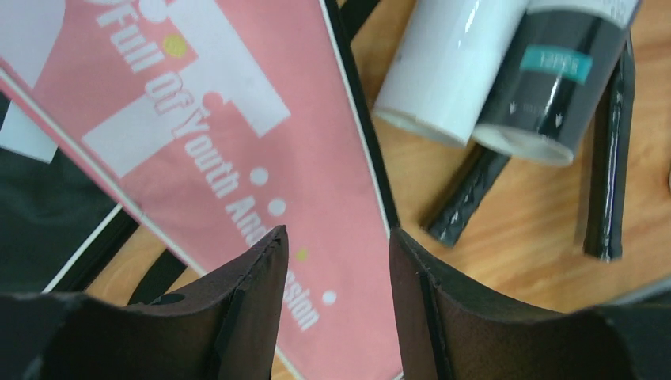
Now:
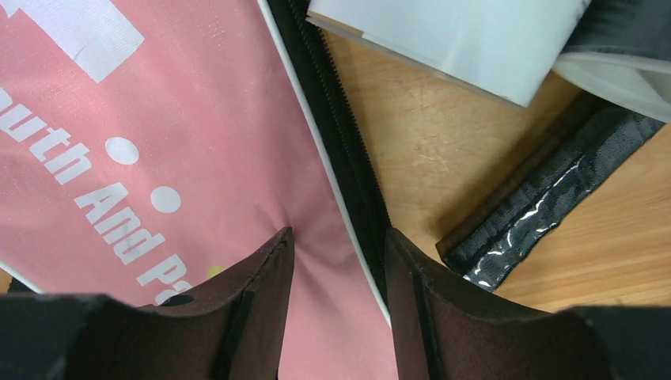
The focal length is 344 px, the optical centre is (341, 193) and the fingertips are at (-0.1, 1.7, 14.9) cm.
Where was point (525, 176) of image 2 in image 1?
[459, 185]
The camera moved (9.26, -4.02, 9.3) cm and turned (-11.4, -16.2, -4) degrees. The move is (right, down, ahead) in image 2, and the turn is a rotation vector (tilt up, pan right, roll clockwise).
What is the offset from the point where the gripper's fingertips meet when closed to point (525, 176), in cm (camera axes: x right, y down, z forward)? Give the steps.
Match in image 1: (459, 185)
Lens distortion: small
Without the rotation = (459, 185) rotated by (11.4, 16.2, 4) degrees = (591, 122)
Disparity in x = 591 - 525 = 66 px
Pixels from centre = 591 - 341 = 250 px
Depth = (focal length * move right - pixels from centre * move ahead) / disparity = (344 * 9.26 - 250 * 9.3) / 66 = (3185.44 - 2325) / 66 = 860.44 / 66 = 13.0 cm
Right of the camera = (x - centre x) * depth / focal length = (525 - 341) * 13.0 / 344 = 7.0 cm
Down from the camera = (y - centre y) * depth / focal length = (176 - 193) * 13.0 / 344 = -0.6 cm
From the fingertips = (right, down, depth) - fingertips = (7.0, -0.6, 13.0) - (-0.1, 1.7, 14.9) = (7.1, -2.3, -1.9) cm
Between the fingers? no
